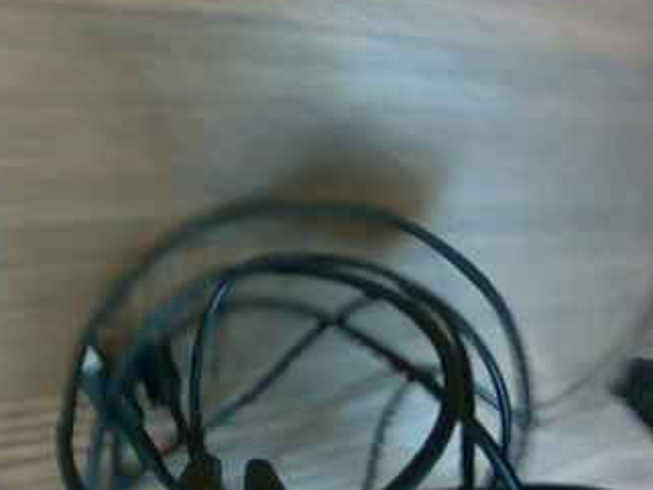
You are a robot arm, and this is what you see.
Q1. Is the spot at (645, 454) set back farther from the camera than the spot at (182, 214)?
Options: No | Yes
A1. Yes

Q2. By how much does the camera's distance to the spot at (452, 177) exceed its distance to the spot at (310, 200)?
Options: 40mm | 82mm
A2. 40mm

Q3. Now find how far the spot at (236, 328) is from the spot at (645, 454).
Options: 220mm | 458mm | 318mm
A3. 318mm

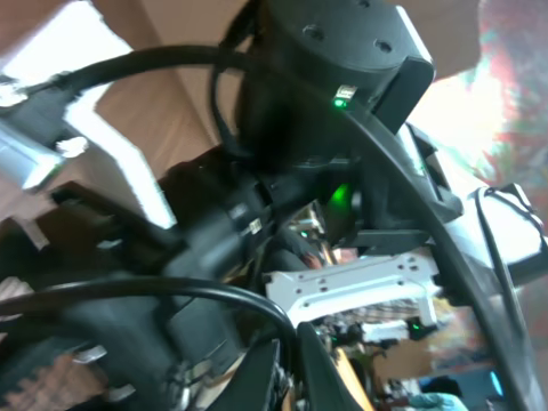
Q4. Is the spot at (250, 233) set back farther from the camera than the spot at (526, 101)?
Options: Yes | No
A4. No

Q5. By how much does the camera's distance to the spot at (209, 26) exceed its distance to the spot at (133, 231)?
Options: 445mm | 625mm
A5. 625mm

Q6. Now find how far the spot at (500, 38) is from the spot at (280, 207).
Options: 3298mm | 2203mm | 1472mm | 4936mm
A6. 3298mm

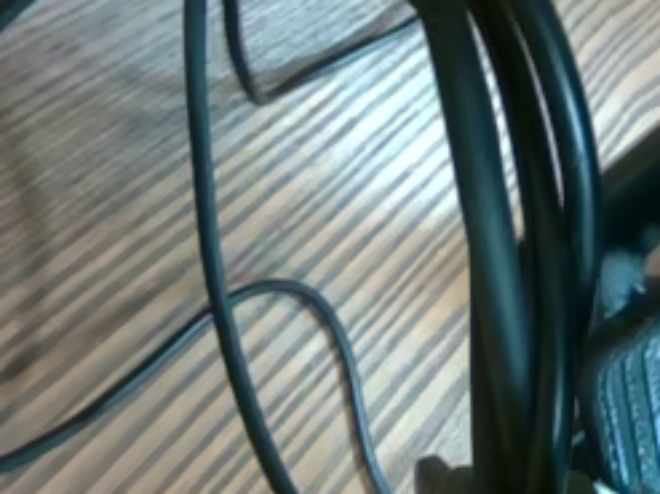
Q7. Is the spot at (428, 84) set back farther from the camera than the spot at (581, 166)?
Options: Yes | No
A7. Yes

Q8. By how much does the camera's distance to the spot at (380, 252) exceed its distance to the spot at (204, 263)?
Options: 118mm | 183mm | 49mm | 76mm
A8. 49mm

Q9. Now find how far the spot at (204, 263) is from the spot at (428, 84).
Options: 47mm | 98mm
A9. 98mm

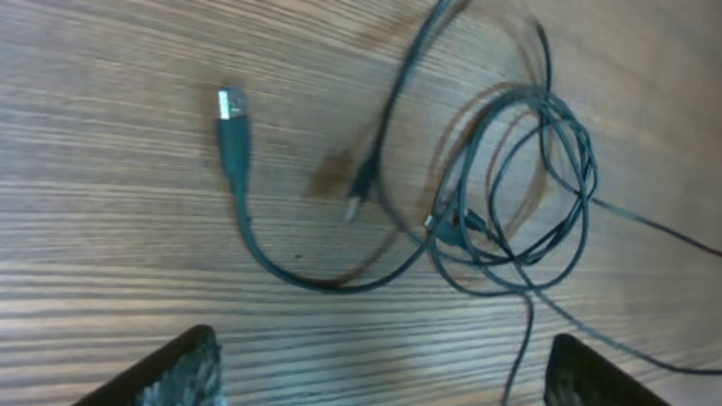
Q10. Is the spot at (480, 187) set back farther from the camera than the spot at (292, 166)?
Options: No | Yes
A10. Yes

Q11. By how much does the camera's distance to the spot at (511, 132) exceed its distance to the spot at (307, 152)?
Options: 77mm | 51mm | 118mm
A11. 77mm

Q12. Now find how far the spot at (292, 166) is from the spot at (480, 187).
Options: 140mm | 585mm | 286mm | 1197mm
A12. 140mm

